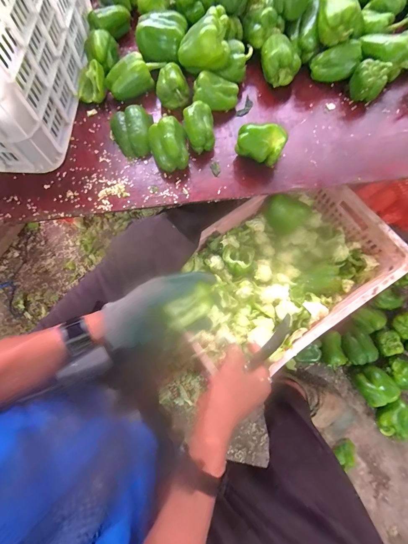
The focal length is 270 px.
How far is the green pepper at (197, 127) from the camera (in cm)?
58.1
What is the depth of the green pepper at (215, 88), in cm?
60.0
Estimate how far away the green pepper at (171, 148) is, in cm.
56.9
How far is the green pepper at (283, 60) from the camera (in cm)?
62.4
